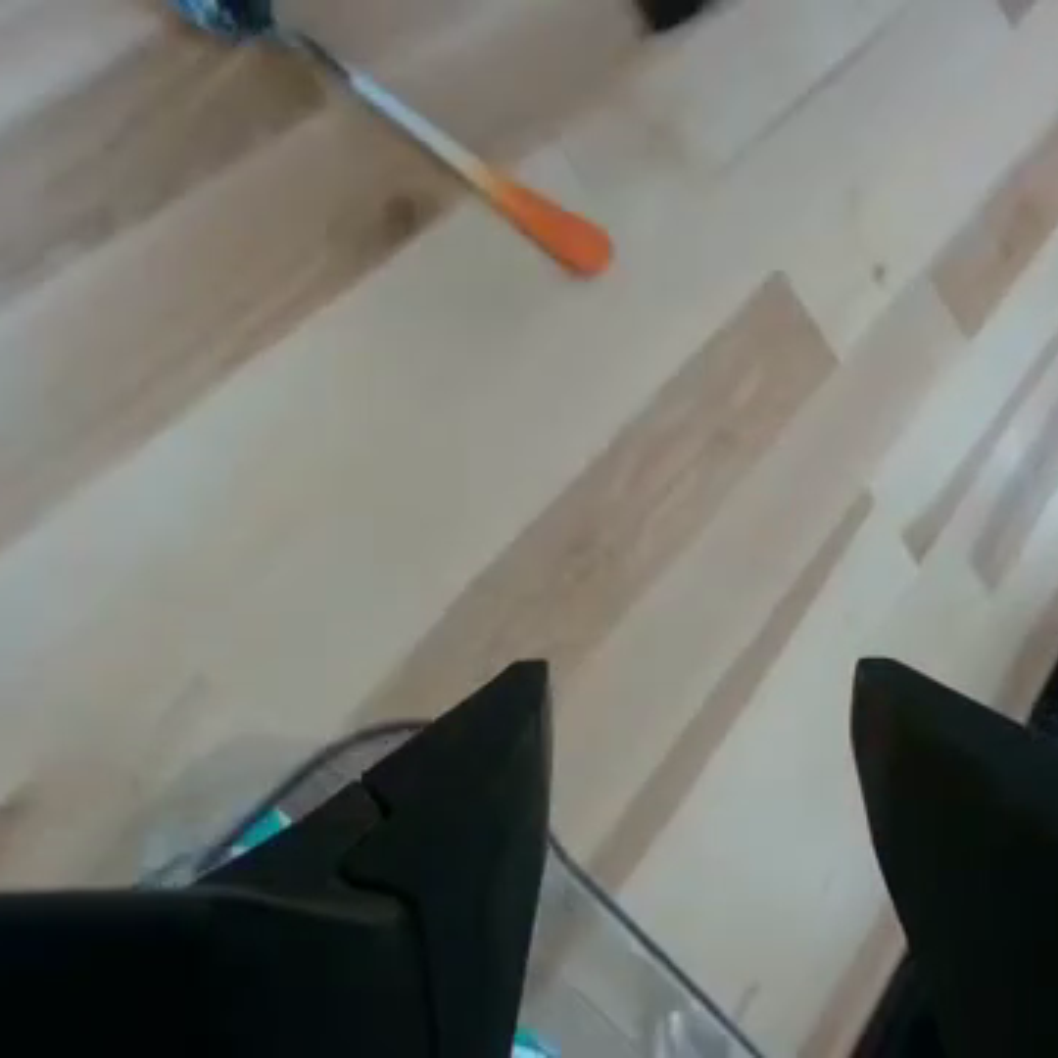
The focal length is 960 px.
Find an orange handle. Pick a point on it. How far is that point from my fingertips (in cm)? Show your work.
Where the fingertips would meet: at (706, 705), depth ≈ 11.0 cm
Orange handle: at (565, 233), depth ≈ 31.7 cm
Ahead = object depth − fingertip depth = 31.7 − 11.0 = 20.7 cm
Right of the fingertips ≈ -2.8 cm
Down from the fingertips ≈ -12.0 cm
Total distance = √(ahead² + right² + down²) = √(20.7² + (-2.8)² + (-12.0)²) = 24.1 cm
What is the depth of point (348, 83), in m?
0.279
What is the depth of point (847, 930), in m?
0.363
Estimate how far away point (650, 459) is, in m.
0.329
